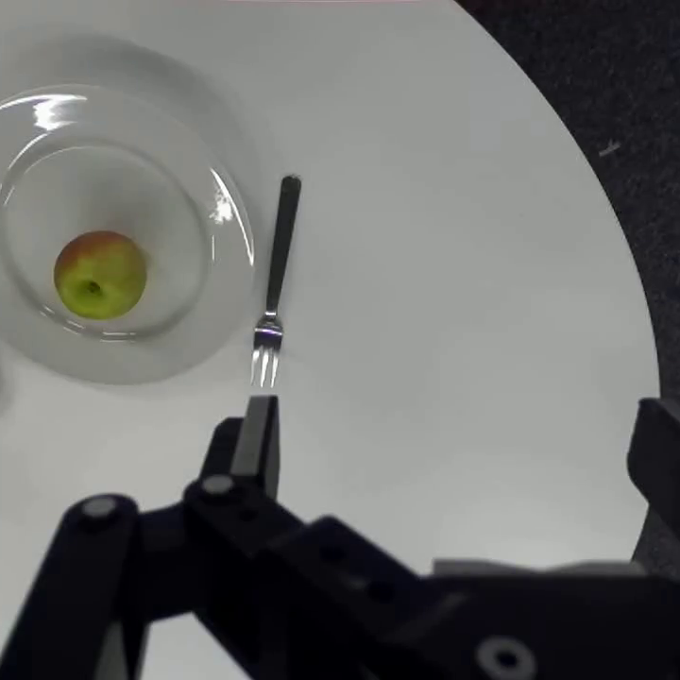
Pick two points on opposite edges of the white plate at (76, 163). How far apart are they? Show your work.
Real span ≈ 25.4 cm
Edge pixels: (25, 92), (167, 375)
Apparent span = √((167 − 25)² + (375 − 92)²) = 317 px
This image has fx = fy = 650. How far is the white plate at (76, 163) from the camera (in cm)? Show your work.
Distance from the camera = focal length × real span ÷ apparent span = 650 × 25.4 ÷ 317 = 52.1 cm
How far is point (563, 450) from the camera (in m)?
0.626
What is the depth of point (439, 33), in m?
0.468
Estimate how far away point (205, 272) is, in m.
0.553
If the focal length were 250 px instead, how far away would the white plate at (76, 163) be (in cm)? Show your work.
Distance from the camera = focal length × real span ÷ apparent span = 250 × 25.4 ÷ 317 = 20.0 cm
